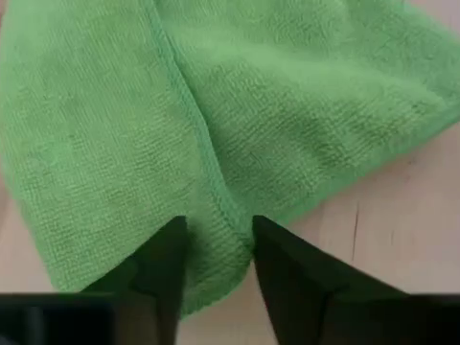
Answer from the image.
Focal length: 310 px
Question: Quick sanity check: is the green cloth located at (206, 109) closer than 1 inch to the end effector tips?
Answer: nope

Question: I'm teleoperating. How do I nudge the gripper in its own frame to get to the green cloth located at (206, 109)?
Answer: left 0.5 cm, then up 3.6 cm, then forward 3.0 cm

